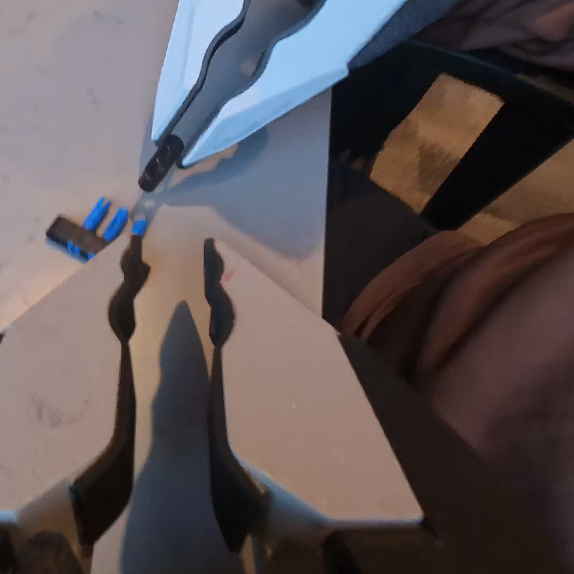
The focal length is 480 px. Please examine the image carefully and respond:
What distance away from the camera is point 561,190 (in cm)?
152.5

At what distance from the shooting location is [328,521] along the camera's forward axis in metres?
0.07

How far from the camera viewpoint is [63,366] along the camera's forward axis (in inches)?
3.13

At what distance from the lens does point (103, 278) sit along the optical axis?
0.10 m

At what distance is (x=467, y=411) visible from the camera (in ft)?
0.73

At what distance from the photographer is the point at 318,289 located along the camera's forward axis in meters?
0.20

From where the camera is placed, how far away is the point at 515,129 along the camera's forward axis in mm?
409

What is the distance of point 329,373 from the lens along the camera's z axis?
9.0cm

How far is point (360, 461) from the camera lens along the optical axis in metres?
0.07
